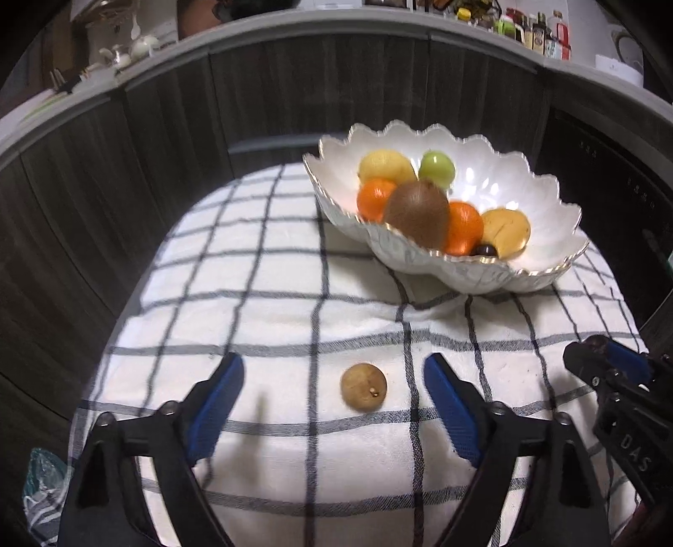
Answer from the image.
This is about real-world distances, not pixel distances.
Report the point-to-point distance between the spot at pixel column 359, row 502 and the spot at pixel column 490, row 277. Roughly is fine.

My estimate is 6 inches.

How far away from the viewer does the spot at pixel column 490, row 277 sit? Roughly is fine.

5 inches or so.

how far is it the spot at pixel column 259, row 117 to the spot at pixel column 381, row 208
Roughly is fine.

I'd say 25 inches.

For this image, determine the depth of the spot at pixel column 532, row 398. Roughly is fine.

I'd say 5 inches.

